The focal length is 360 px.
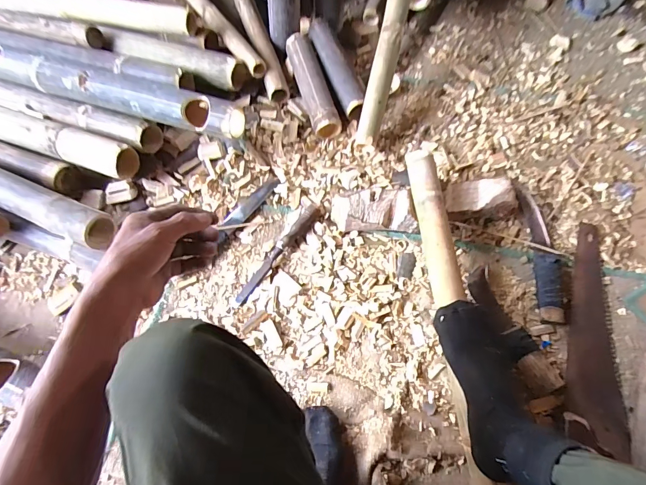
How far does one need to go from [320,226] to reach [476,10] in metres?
0.699

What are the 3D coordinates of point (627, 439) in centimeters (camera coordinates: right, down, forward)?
(47.4, 30.6, 52.4)

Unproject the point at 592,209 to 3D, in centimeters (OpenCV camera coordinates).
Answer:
(53.5, -6.4, 68.9)

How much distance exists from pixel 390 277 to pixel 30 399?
1.712 ft

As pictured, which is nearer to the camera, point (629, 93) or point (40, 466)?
point (40, 466)

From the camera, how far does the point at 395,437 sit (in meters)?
0.548

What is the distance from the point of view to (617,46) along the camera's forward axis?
2.718 feet

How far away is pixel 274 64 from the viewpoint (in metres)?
0.828

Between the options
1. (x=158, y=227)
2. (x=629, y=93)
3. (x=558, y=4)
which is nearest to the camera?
(x=158, y=227)

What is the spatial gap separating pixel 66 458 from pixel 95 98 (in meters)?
0.670

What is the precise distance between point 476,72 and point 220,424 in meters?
0.872

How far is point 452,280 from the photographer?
58.7 centimetres

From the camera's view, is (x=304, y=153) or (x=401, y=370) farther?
(x=304, y=153)

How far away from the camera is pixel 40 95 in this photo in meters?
0.798

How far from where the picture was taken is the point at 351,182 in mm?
745

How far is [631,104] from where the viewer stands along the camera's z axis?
768 millimetres

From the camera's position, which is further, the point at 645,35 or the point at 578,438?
the point at 645,35

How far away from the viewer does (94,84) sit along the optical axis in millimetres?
726

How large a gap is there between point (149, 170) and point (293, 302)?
42.8cm

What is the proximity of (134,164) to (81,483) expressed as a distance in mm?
600

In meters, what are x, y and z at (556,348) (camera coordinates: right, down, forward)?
(0.406, 0.184, 0.598)

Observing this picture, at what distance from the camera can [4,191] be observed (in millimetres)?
676

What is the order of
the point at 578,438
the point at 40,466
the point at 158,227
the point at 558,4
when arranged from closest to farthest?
the point at 40,466
the point at 158,227
the point at 578,438
the point at 558,4
